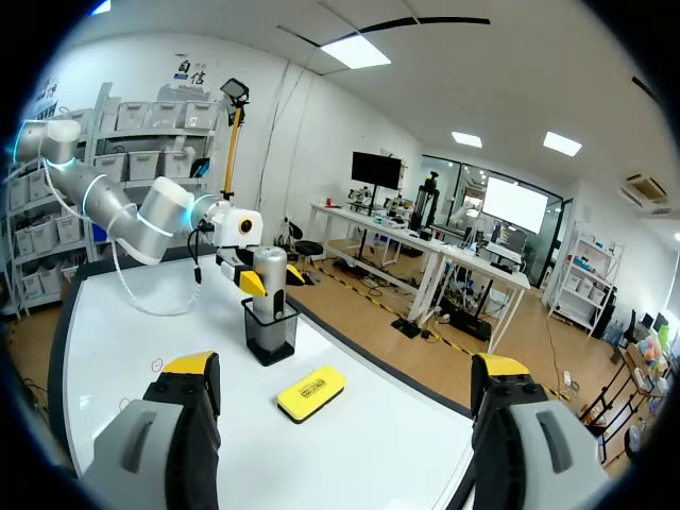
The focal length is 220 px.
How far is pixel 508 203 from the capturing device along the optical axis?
156.8 centimetres

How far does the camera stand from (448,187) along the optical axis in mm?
4959

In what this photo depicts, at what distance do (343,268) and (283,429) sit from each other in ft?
8.713

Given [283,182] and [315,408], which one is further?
[283,182]

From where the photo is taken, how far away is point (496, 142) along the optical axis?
10.333 feet

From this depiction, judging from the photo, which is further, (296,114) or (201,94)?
(296,114)

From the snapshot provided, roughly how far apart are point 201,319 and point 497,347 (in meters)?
2.341

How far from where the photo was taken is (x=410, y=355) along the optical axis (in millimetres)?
1531

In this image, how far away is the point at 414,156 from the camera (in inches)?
199.57

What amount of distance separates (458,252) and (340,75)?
2.790m

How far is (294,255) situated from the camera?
112.79 inches

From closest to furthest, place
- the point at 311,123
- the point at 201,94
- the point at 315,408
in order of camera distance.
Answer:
the point at 315,408, the point at 201,94, the point at 311,123

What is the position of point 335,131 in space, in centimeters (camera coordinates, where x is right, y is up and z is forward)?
(-15.9, 195.1, 299.3)

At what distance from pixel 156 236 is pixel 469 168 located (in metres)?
6.048

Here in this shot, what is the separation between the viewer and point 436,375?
4.428 ft

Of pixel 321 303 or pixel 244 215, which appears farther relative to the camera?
pixel 321 303

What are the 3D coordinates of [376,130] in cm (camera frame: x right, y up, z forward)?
(58.2, 244.7, 368.8)

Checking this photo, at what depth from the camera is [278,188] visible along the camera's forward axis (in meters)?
2.688

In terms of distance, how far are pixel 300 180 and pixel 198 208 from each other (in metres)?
2.727

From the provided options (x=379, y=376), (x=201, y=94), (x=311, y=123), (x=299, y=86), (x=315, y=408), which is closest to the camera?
(x=315, y=408)

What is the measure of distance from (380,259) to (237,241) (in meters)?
3.143

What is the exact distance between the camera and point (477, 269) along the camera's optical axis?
1470mm

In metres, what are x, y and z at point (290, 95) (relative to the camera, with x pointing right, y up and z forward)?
(-0.693, 2.076, 2.197)
